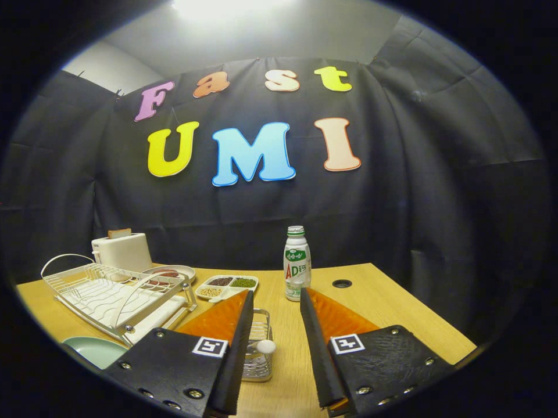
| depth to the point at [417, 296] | 55.5 centimeters. |
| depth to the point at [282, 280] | 54.4 centimeters. |
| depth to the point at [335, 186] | 74.9 centimeters. |
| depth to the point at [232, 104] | 79.7 centimeters. |
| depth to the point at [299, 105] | 78.1 centimeters. |
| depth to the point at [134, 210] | 77.9 centimeters. |
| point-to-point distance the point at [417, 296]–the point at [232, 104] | 132.6 centimeters. |
